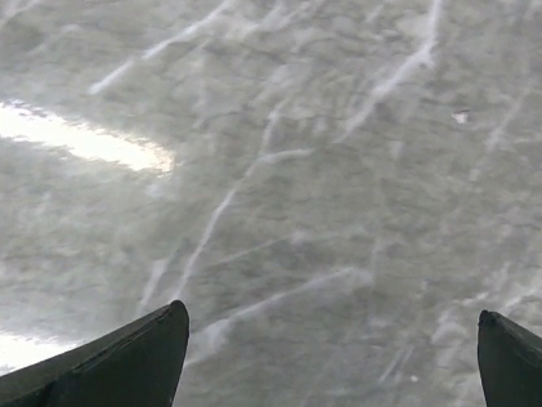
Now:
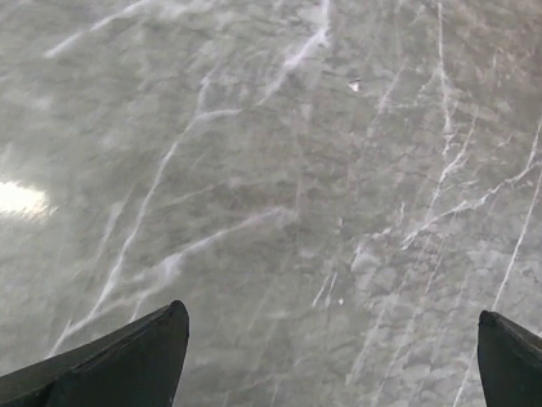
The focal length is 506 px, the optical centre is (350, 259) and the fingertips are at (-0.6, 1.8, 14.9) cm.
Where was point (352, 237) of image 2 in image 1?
[437, 303]
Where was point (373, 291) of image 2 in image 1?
[456, 368]
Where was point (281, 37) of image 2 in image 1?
[372, 58]
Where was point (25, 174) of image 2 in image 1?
[61, 228]
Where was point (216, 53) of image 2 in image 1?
[290, 80]
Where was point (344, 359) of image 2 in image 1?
out of view
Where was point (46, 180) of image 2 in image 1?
[84, 235]
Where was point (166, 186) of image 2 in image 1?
[217, 241]
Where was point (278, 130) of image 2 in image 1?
[358, 174]
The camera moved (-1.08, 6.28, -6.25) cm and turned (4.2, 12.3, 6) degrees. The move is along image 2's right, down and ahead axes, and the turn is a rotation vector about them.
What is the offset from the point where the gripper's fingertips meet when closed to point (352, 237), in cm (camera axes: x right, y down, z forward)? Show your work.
Same point in image 1: (437, 303)
Lens distortion: small
With the camera's turn undone = (437, 303) rotated by (-4.2, -12.3, -6) degrees = (334, 336)
Shift in y = 336 - 237 = 99 px
Pixels from centre = 336 - 259 = 77 px
Depth = (focal length * move down - pixels from centre * move ahead) / shift = (506 * 6.28 - 77 * (-6.25)) / 99 = (3177.68 - (-481.25)) / 99 = 3658.93 / 99 = 37.0 cm
Right of the camera = (x - centre x) * depth / focal length = (352 - 350) * 37.0 / 506 = 0.1 cm
Down from the camera = (y - centre y) * depth / focal length = (237 - 259) * 37.0 / 506 = -1.6 cm
From the fingertips = (right, down, depth) - fingertips = (0.1, -1.6, 37.0) - (-0.6, 1.8, 14.9) = (0.7, -3.4, 22.1) cm
Would the fingertips close on that exact spot? no
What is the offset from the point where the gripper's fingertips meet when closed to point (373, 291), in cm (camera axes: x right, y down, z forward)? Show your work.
Same point in image 1: (456, 368)
Lens distortion: small
With the camera's turn undone = (456, 368) rotated by (-4.2, -12.3, -6) degrees = (360, 398)
Shift in y = 398 - 291 = 107 px
Pixels from centre = 398 - 259 = 139 px
Depth = (focal length * move down - pixels from centre * move ahead) / shift = (506 * 6.28 - 139 * (-6.25)) / 107 = (3177.68 - (-868.75)) / 107 = 4046.43 / 107 = 37.8 cm
Right of the camera = (x - centre x) * depth / focal length = (373 - 350) * 37.8 / 506 = 1.7 cm
Down from the camera = (y - centre y) * depth / focal length = (291 - 259) * 37.8 / 506 = 2.4 cm
From the fingertips = (right, down, depth) - fingertips = (1.7, 2.4, 37.8) - (-0.6, 1.8, 14.9) = (2.3, 0.6, 22.9) cm
Would the fingertips close on that exact spot? no
